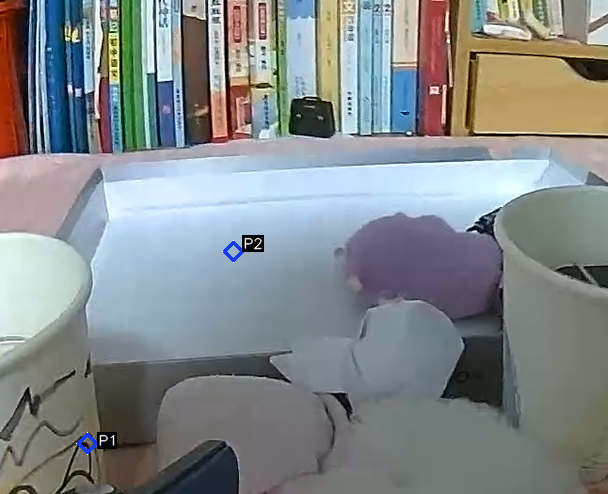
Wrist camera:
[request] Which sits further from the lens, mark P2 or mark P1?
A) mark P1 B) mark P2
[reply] B
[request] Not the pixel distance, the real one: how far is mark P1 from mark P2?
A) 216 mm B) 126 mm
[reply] A
